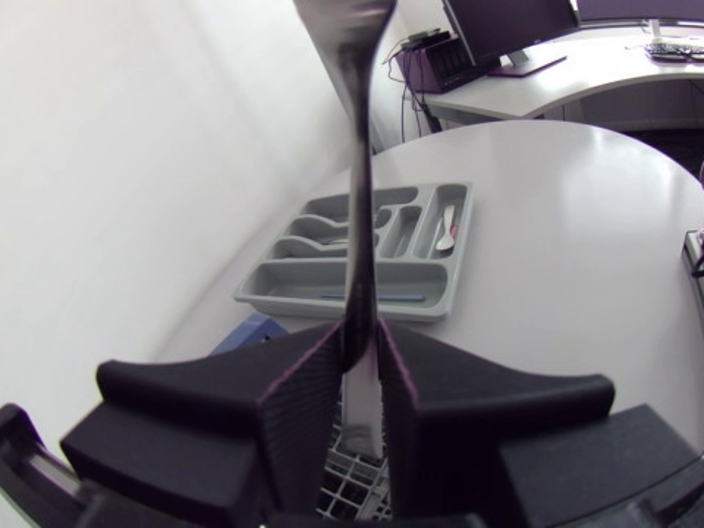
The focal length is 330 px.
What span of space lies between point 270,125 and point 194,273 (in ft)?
1.589

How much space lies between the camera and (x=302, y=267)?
0.535 meters

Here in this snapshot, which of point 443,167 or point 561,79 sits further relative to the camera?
point 561,79

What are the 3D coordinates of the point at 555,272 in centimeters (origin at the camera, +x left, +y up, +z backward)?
(-25.0, -1.4, -35.8)

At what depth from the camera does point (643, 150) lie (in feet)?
1.355

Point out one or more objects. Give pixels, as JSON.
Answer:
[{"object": "fork", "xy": [357, 220]}]

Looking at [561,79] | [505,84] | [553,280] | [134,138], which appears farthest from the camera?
[505,84]

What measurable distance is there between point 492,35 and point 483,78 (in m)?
0.251

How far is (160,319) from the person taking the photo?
0.646 m

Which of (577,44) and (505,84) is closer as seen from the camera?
(505,84)

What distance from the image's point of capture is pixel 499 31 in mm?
878

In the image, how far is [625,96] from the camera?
1.337m

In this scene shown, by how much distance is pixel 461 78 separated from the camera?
1.102m

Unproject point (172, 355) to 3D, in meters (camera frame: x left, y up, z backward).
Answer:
(0.370, -0.193, -0.597)

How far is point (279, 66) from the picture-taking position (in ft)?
2.982

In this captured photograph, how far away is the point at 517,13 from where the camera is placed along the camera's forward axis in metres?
0.856

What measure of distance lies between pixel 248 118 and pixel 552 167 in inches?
30.42

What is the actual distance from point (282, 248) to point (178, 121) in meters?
0.422
